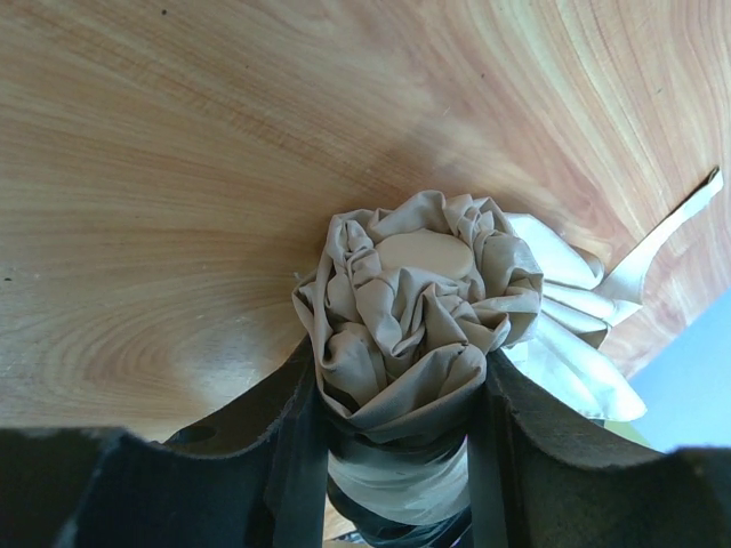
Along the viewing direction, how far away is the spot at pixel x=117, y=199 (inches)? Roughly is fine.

It's 4 inches away.

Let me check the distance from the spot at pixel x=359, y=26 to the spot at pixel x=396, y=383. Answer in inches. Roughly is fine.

roughly 3 inches

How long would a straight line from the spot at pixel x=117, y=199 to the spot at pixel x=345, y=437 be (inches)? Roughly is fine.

approx 3 inches

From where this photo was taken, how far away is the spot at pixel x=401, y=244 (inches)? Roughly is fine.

It's about 5 inches away.

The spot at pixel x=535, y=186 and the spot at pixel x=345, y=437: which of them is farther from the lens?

That's the spot at pixel x=535, y=186.

